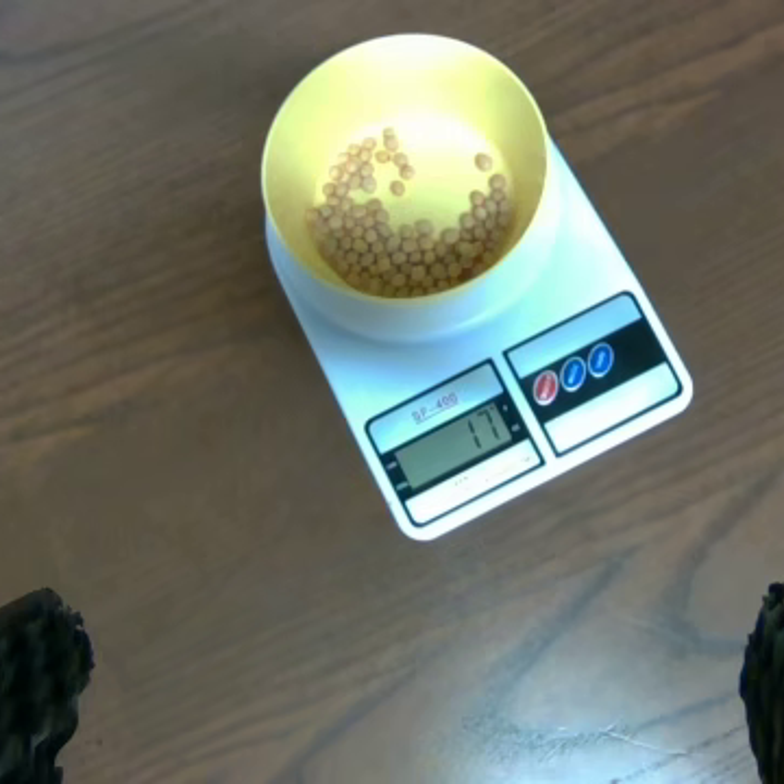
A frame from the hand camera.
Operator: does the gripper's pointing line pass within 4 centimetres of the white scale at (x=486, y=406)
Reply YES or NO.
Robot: NO
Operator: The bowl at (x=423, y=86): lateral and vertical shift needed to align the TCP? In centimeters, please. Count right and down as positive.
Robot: +0.1, -5.7
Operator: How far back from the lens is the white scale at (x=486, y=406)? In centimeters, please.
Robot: 32.9
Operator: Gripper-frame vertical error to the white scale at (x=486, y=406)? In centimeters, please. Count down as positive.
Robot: +7.8
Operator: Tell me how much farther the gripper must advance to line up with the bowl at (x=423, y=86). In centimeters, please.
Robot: 26.9
